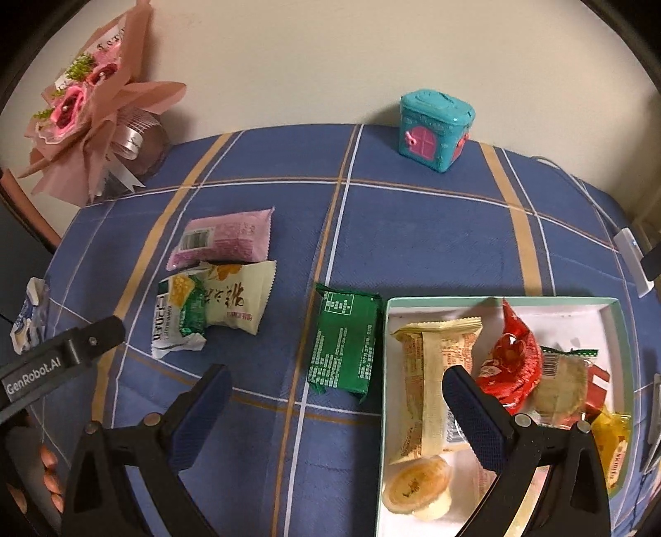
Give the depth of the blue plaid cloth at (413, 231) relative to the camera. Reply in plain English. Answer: Close to 23.1 cm.
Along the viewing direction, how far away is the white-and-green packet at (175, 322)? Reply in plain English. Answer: That's 16.9 cm.
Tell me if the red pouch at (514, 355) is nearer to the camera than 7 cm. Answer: No.
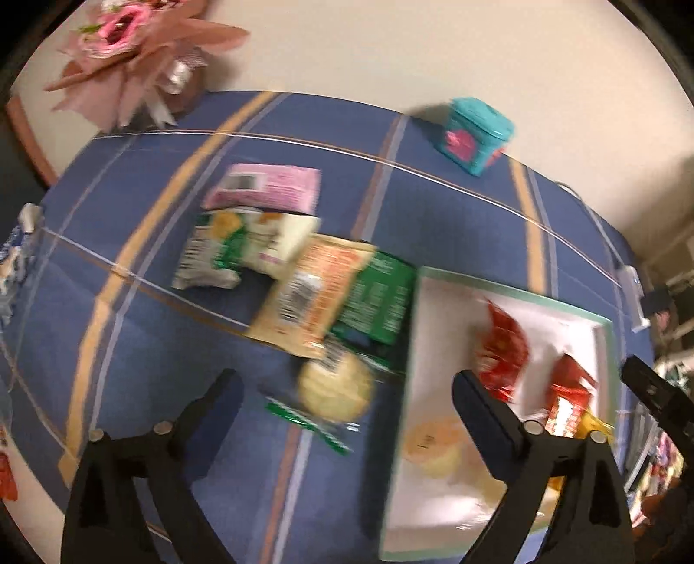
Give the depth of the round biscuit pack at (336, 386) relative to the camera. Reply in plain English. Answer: Close to 17.4 cm.
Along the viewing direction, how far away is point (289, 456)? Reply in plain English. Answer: That's 16.9 cm.
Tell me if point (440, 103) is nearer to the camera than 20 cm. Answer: No.
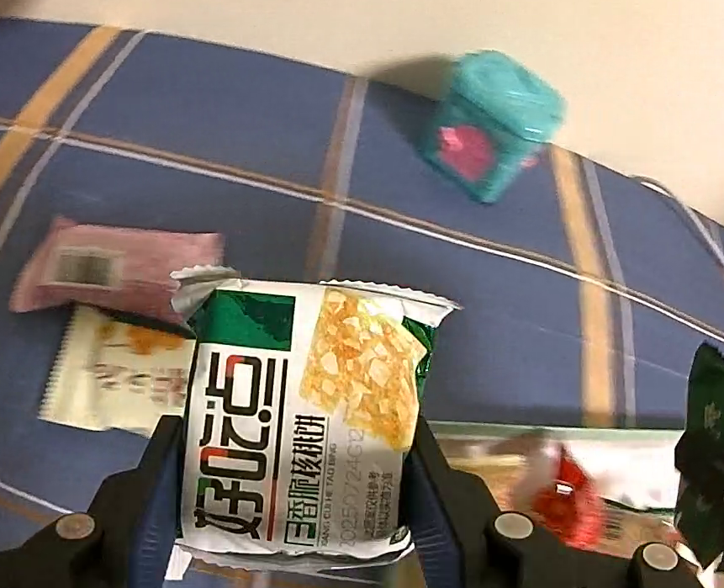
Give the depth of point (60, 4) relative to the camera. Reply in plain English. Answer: Close to 36.0 cm.
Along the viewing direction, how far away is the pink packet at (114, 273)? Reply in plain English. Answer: That's 23.5 cm.
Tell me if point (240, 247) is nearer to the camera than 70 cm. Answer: Yes.
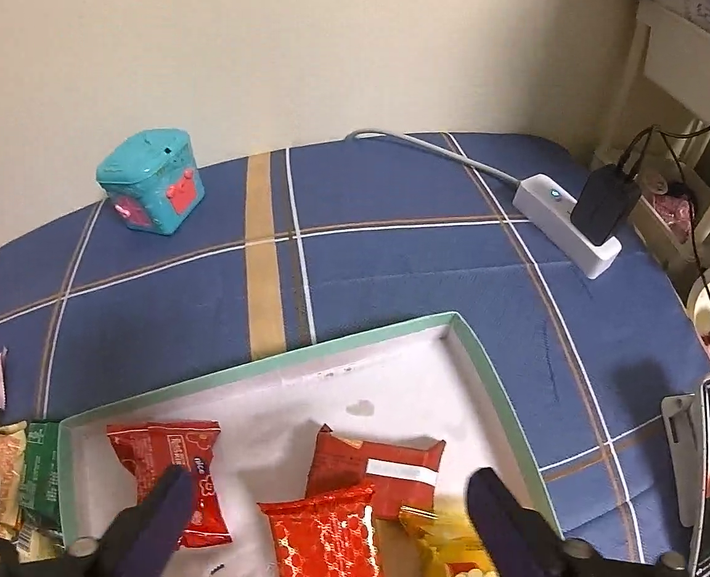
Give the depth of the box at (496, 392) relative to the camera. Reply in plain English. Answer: Close to 21.8 cm.
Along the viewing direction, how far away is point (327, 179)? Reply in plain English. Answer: That's 38.2 cm.
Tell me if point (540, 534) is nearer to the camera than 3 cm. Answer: No.
